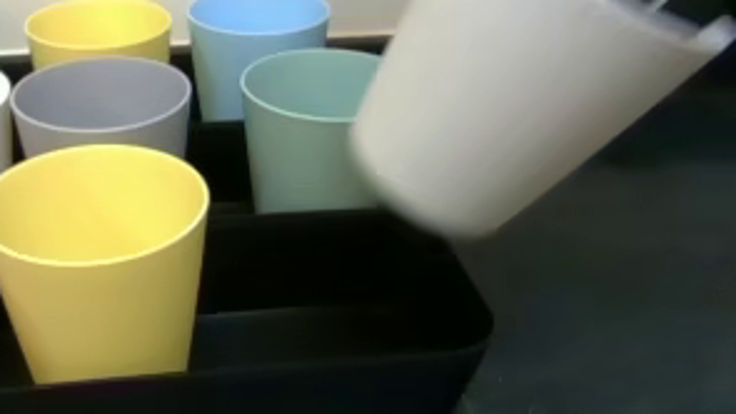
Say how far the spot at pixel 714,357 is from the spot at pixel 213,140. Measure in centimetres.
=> 23.2cm
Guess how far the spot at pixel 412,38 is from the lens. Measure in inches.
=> 9.2in
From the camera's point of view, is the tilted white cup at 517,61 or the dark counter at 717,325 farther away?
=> the dark counter
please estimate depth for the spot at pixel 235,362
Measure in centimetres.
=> 31.6cm
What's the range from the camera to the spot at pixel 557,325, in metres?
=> 0.364m
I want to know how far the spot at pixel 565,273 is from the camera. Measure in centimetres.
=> 39.8cm
